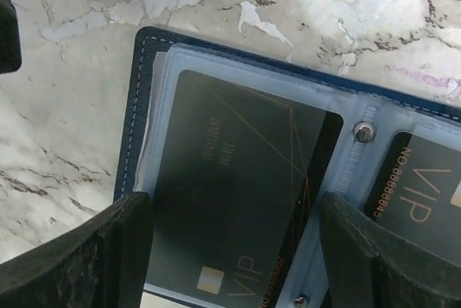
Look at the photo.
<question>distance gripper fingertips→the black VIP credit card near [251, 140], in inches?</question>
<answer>0.9</answer>
